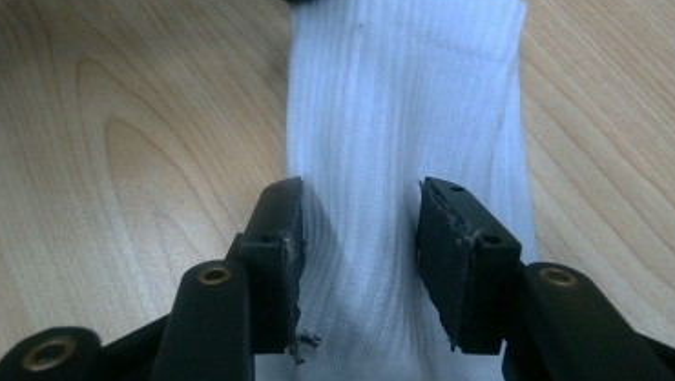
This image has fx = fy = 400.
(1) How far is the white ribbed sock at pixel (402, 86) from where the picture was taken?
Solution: Approximately 4.1 in.
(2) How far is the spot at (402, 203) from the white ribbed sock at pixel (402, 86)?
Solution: Approximately 1.3 in.
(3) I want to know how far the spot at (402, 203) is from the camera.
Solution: Approximately 3.7 in.
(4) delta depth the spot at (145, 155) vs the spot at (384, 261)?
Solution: Approximately 1.6 in.
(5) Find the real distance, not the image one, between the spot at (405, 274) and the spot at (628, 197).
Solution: Approximately 3.1 in.
